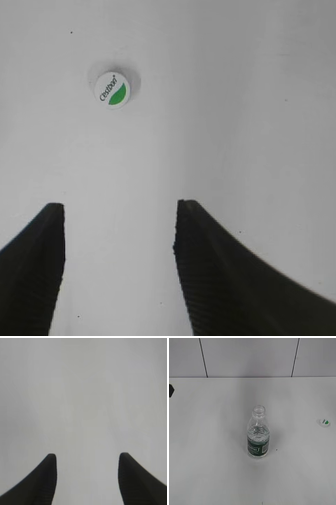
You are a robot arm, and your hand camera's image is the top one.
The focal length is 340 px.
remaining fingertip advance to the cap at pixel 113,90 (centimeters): 17.6
